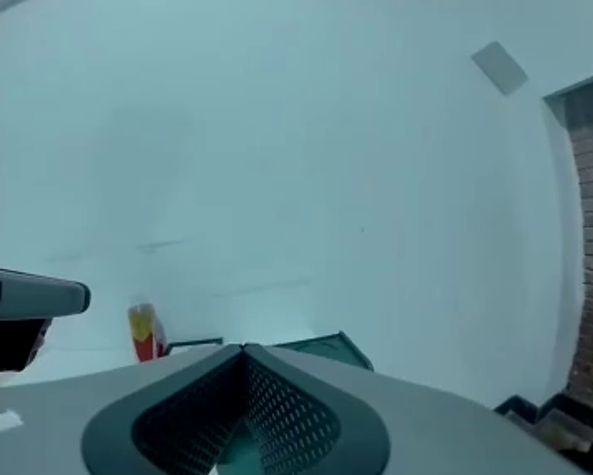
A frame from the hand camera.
Q1. the depth at the spot at pixel (205,9)?
(1) 57.2 centimeters
(2) 80.5 centimeters
(3) 159.0 centimeters
(4) 113.1 centimeters
A1. (1) 57.2 centimeters

Q2. Using depth, how far is the spot at pixel (266,324) from the spot at pixel (273,35)?
(1) 39.8 centimeters
(2) 84.6 centimeters
A2. (2) 84.6 centimeters

Q3. How much is the distance from the spot at pixel (248,301) to the spot at pixel (221,263)?
(1) 12.4 centimeters
(2) 26.3 centimeters
(3) 56.1 centimeters
A3. (1) 12.4 centimeters

Q4. Is the spot at pixel (273,35) more distant from the camera than 30 centimeters?
(1) No
(2) Yes
A4. (2) Yes

Q5. If I'm looking through this camera, how far away is the spot at pixel (221,263)?
(1) 61.9 centimeters
(2) 29.0 centimeters
A5. (1) 61.9 centimeters

Q6. Is it more than 100 centimeters from the camera to the spot at pixel (248,301)?
(1) No
(2) Yes
A6. (1) No

